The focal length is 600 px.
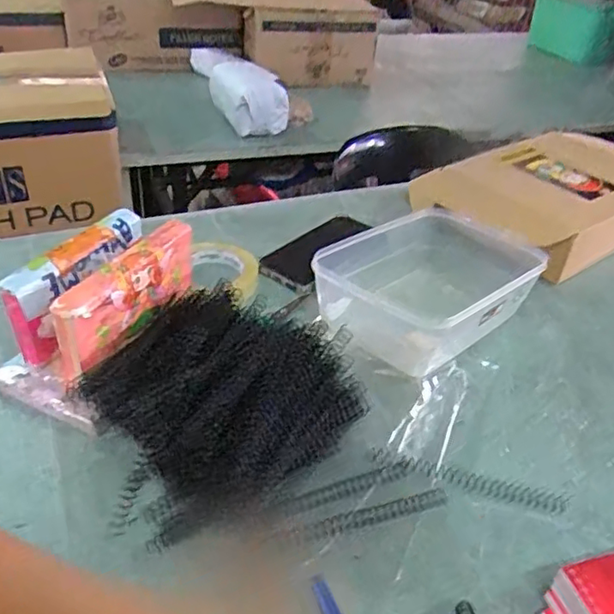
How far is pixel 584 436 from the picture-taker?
53.9 centimetres

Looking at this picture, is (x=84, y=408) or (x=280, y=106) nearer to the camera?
(x=84, y=408)

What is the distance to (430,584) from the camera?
1.367ft

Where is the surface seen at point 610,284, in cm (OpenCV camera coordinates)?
(38.2, -2.9, 75.7)

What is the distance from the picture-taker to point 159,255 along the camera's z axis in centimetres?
52.7

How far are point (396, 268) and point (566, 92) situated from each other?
4.967ft

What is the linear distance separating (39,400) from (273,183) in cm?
106.1

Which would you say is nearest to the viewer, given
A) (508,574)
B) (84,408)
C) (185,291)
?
(508,574)

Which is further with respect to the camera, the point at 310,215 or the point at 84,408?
the point at 310,215

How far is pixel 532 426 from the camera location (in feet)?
1.785

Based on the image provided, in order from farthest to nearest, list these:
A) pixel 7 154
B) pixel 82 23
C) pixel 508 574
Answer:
1. pixel 82 23
2. pixel 7 154
3. pixel 508 574

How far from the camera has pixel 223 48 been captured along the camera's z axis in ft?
5.713

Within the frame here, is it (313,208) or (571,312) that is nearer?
(571,312)

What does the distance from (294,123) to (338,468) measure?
3.550 ft

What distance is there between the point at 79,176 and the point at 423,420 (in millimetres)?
948

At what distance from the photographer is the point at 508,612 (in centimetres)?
40.5

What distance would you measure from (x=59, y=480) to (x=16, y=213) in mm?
788

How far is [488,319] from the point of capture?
59.4 centimetres

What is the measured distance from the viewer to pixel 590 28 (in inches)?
84.64

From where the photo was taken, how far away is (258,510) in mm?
448

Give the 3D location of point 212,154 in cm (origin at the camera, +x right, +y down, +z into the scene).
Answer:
(-20.9, -33.6, 132.7)

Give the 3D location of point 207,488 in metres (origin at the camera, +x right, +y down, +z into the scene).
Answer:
(-0.075, 0.137, 0.453)

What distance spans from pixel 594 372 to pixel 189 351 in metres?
0.404
